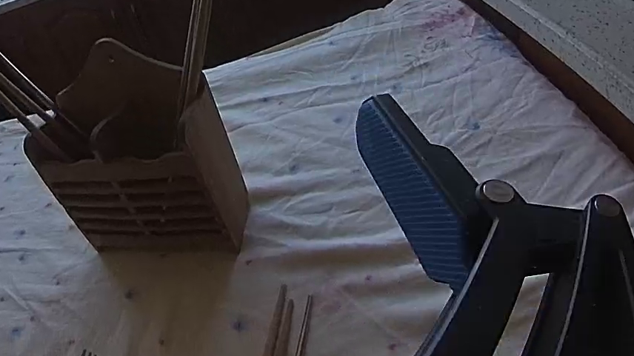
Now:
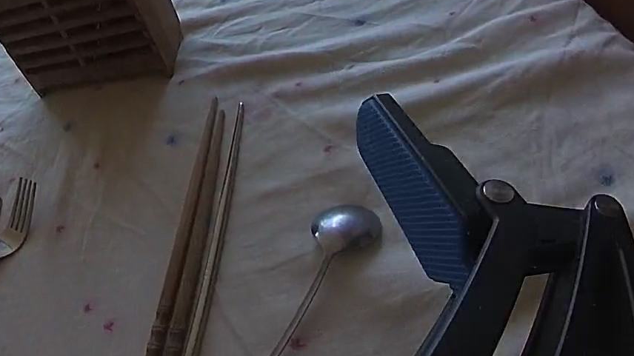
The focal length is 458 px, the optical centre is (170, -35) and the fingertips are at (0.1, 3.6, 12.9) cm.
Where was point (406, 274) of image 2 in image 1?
out of view
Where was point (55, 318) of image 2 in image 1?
out of view
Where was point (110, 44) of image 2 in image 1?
[180, 224]
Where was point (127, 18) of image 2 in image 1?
[200, 207]
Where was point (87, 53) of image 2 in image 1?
[155, 228]
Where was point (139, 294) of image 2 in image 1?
out of view
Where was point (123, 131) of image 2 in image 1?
[189, 308]
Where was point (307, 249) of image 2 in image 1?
out of view
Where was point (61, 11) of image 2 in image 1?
[131, 192]
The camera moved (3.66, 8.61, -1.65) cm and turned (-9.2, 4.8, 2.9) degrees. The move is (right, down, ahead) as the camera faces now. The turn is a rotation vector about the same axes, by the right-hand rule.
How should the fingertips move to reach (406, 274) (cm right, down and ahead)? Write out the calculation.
Same point in image 1: out of view, so can't triangulate
Estimated depth ≈ 15.1 cm
Right of the camera ≈ 10.7 cm
Down from the camera ≈ 14.0 cm
From the fingertips = (right, down, depth) − fingertips = (10.7, 14.0, 15.1) − (0.1, 3.6, 12.9) = (10.6, 10.4, 2.2) cm
Between the fingers? no
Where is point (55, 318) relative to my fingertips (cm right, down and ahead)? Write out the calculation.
Same point in image 1: out of view, so can't triangulate
Estimated depth ≈ 19.5 cm
Right of the camera ≈ -6.5 cm
Down from the camera ≈ 20.0 cm
From the fingertips = (right, down, depth) − fingertips = (-6.5, 20.0, 19.5) − (0.1, 3.6, 12.9) = (-6.6, 16.4, 6.6) cm
Between the fingers? no
